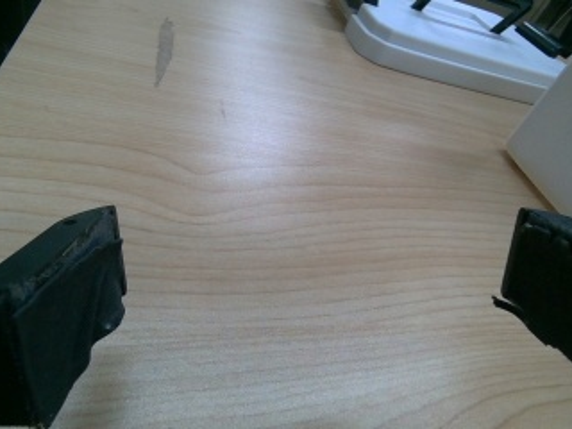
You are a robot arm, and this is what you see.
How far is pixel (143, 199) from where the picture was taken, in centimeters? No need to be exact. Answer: Approx. 16 centimeters
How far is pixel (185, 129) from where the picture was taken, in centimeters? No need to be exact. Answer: Approx. 20 centimeters
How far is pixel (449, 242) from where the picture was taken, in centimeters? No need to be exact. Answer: Approx. 20 centimeters
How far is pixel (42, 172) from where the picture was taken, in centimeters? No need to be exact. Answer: Approx. 15 centimeters
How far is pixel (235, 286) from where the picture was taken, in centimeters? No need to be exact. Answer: Approx. 14 centimeters
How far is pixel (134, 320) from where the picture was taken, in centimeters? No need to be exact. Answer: Approx. 12 centimeters
